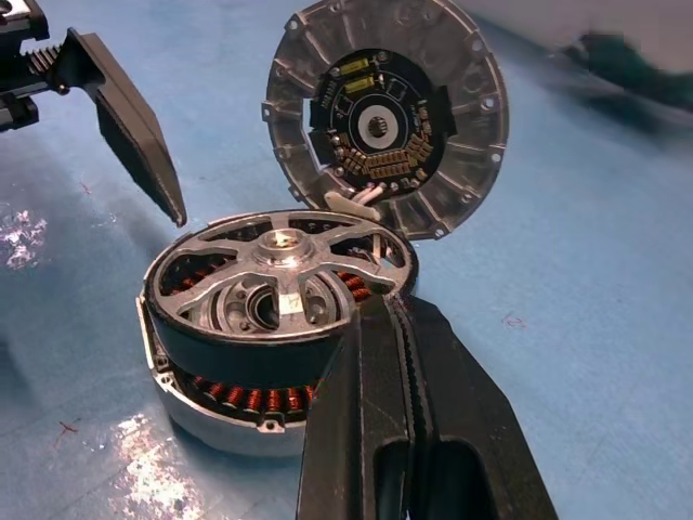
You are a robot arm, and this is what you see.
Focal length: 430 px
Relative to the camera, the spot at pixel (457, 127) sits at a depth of 15 cm.
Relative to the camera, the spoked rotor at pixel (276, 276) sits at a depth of 13 cm.
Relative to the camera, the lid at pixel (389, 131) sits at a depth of 16 cm.
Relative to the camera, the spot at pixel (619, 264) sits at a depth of 27 cm.
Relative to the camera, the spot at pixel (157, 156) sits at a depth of 16 cm.
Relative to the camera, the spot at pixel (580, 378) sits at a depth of 20 cm.
